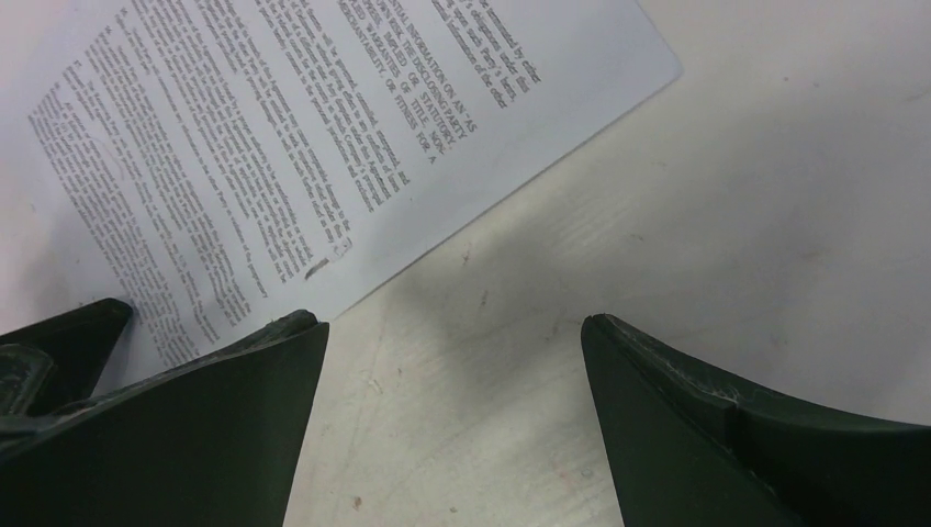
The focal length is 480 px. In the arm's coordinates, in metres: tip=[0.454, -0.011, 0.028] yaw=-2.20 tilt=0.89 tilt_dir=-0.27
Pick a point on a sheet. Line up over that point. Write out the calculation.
Sheet: at (257, 143)
Where the gripper would land: (475, 311)
Offset right in the picture ≈ -0.100 m
Offset up in the picture ≈ 0.066 m
Picture right, in the arm's axes = (cos(yaw), sin(yaw)) = (cos(-2.20), sin(-2.20)) = (-0.589, -0.808)
Picture up, in the arm's axes = (-sin(yaw), cos(yaw)) = (0.808, -0.589)
Move = offset right × picture right + offset up × picture up = -0.100 × (-0.589, -0.808) + 0.066 × (0.808, -0.589) = (0.112, 0.042) m
Goal = tip + move = (0.454, -0.011) + (0.112, 0.042) = (0.566, 0.031) m
Length of the move = √(0.112² + 0.042²) = 0.120 m
Lined up already (within 0.02 m)? 0.120 ≥ 0.02, so no
